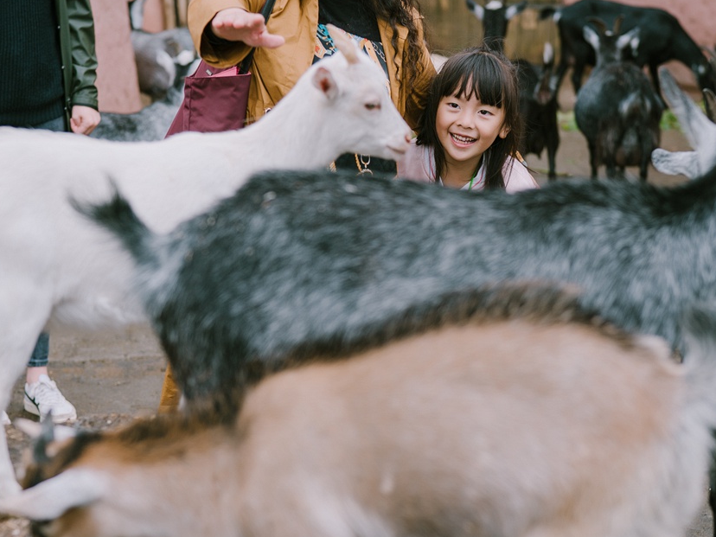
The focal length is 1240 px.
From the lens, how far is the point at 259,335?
2161mm

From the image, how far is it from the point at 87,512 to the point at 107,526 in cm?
4

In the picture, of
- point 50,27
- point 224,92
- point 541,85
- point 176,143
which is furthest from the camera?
point 541,85

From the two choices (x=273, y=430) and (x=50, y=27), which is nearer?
(x=273, y=430)

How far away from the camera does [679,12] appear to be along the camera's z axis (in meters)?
11.4

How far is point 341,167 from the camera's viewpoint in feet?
11.9

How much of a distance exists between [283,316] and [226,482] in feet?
1.00

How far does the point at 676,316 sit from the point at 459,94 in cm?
144

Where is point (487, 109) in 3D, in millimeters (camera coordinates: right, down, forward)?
(367, -452, 3515)

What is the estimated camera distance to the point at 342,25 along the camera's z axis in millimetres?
3307

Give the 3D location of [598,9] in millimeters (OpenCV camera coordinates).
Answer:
(2039, -2195, 10480)

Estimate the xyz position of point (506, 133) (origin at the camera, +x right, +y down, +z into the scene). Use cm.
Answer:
(44, -40, 366)

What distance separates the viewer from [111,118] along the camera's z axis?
23.2ft

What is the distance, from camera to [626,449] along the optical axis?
6.20 feet

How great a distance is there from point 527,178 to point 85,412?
2980 millimetres

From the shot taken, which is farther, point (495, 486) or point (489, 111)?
point (489, 111)

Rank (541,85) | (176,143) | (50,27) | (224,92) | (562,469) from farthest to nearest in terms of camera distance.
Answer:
1. (541,85)
2. (50,27)
3. (224,92)
4. (176,143)
5. (562,469)

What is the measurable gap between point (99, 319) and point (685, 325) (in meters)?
1.23

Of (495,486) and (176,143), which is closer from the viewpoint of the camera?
(495,486)

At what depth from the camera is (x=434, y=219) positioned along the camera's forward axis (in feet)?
7.37

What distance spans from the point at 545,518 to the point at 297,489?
385 millimetres

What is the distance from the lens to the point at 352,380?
1963 mm

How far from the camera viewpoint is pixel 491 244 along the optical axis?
87.2 inches
